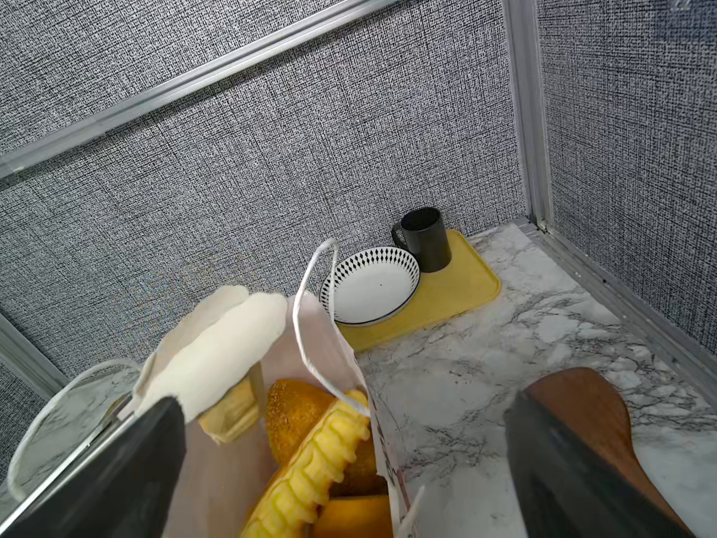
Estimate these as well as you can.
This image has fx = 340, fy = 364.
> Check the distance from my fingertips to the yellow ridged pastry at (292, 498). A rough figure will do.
23 cm.
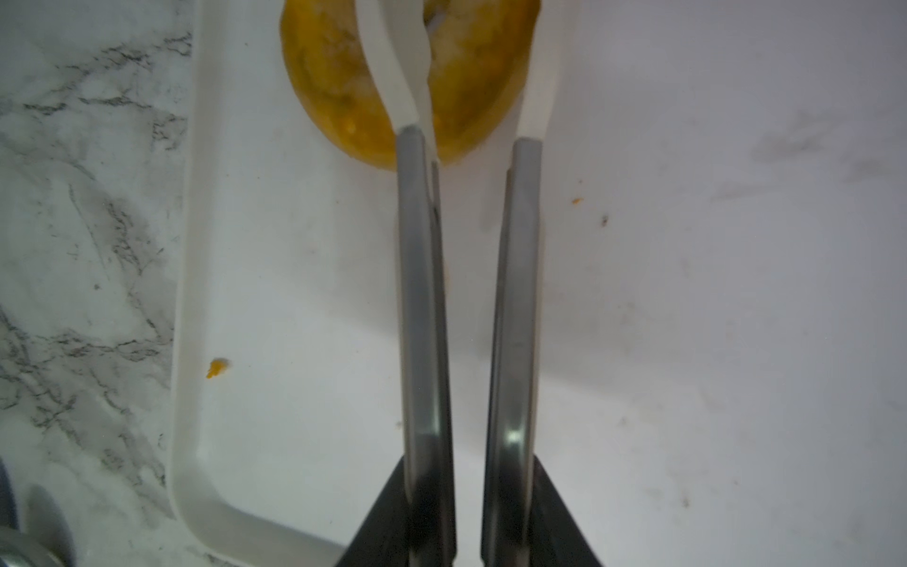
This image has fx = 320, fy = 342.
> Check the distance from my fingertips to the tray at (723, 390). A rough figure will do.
10 cm.
